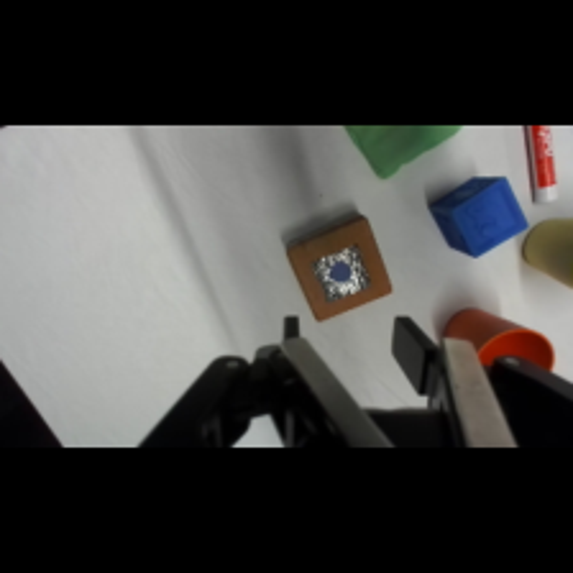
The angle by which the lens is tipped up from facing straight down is 16°.
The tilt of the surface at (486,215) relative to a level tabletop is 2°.
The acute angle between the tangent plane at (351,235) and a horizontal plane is 1°.
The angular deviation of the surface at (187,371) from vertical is 90°.
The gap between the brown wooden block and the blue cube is 0.07 m.
